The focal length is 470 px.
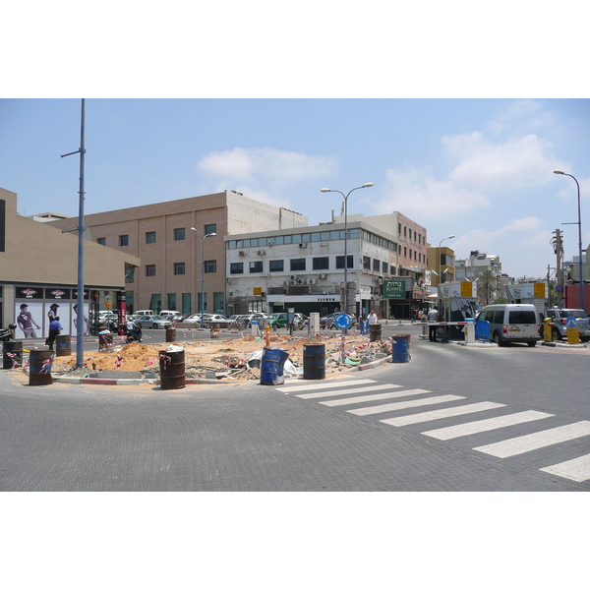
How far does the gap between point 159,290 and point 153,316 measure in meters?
18.0

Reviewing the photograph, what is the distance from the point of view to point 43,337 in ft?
96.5

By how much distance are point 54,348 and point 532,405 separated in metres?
20.1

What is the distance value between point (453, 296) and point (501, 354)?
27.0 ft

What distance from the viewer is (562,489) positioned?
502 centimetres

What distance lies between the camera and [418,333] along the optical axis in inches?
1451

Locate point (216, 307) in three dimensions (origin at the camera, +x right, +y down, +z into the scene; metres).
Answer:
(-10.57, 1.66, 63.50)

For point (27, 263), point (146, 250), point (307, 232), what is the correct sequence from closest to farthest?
1. point (27, 263)
2. point (307, 232)
3. point (146, 250)

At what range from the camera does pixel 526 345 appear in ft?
79.8

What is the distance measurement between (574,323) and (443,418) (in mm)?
19794

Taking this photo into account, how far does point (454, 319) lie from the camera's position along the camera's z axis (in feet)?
91.2

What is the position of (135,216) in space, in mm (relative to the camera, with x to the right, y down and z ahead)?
(-23592, -11542, 69312)

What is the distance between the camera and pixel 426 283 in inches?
2985

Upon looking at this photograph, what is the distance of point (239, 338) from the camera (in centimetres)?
3114

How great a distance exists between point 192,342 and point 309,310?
31164 mm

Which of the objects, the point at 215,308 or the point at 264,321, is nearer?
the point at 264,321

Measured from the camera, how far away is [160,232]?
66875 mm

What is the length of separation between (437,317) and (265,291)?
3284 centimetres

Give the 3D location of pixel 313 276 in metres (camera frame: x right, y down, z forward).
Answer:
(2.21, -2.21, 57.03)

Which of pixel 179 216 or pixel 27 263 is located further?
pixel 179 216

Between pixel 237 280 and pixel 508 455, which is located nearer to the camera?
pixel 508 455

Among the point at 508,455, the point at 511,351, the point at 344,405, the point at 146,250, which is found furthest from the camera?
the point at 146,250

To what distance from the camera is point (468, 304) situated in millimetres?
27516
